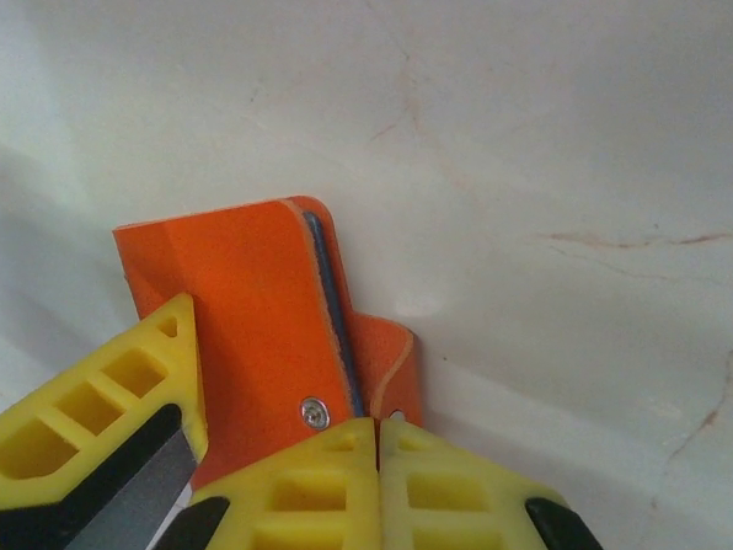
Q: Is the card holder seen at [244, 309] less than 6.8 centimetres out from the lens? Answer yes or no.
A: no
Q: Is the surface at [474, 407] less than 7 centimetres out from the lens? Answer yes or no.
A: no
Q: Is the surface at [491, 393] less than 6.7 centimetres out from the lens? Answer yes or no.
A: no
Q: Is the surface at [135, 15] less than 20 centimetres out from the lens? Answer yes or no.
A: yes
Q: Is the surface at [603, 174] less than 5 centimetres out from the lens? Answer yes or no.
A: no
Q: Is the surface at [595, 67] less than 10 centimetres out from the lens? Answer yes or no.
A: yes
